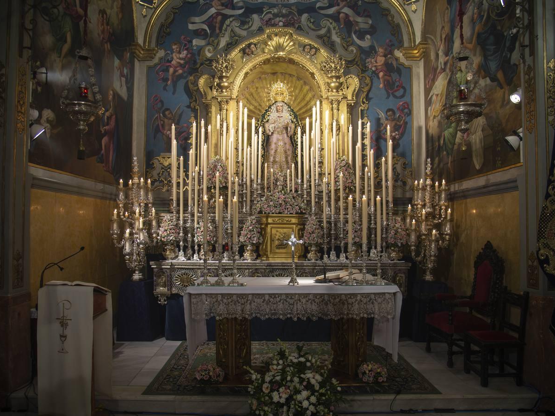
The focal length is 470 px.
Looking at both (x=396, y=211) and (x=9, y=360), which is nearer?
(x=9, y=360)

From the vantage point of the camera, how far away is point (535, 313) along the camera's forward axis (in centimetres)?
523

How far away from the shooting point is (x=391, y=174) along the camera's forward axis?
719 cm

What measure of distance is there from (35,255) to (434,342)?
5.87m

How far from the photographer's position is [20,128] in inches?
208

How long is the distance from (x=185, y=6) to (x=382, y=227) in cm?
595

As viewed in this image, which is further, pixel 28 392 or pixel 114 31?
pixel 114 31

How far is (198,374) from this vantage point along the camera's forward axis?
528cm

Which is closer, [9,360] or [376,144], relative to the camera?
[9,360]

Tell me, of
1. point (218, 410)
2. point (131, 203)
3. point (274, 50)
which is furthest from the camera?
point (274, 50)

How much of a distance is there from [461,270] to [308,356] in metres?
4.08

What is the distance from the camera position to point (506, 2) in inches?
245

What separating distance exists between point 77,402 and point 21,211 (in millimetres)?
2252

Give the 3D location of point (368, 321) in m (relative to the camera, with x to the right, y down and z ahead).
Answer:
(1.42, 1.78, 7.42)

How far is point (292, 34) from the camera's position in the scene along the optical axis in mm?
9118

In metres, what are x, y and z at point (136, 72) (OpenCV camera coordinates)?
(-2.79, -2.68, 9.29)

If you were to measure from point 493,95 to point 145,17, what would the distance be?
6.64m

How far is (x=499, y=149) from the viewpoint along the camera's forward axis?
6.48 m

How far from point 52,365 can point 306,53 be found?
7.06 m

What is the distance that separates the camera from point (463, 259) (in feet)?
25.1

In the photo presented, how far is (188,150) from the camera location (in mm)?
9292

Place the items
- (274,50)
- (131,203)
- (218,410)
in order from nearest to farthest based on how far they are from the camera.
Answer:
1. (218,410)
2. (131,203)
3. (274,50)

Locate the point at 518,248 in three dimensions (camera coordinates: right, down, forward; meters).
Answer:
(2.99, 0.51, 5.94)
